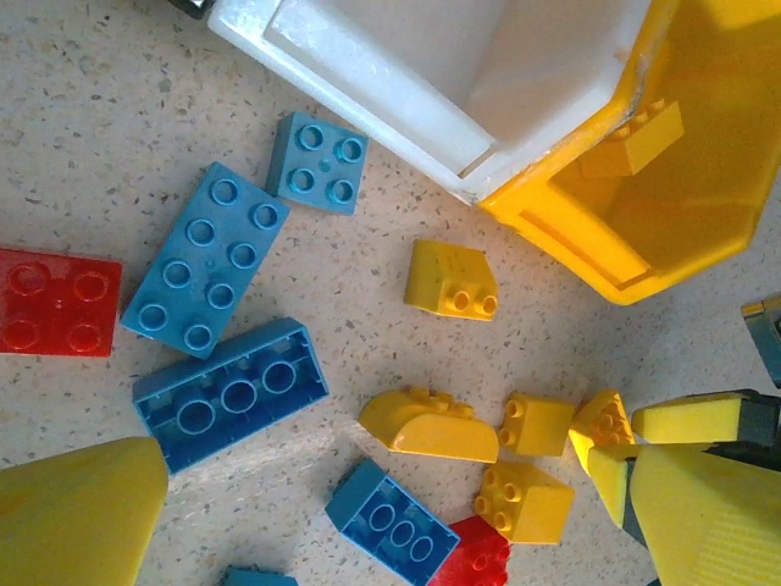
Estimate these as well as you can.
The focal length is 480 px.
> If this photo were rotated 180 degrees, which side of the curved yellow brick located at 427,427 would the red brick located at 55,304 be on: right or left?
right
> If this photo were flipped vertically, which side of the red brick located at 55,304 would the curved yellow brick located at 427,427 appear on, left or right?
right
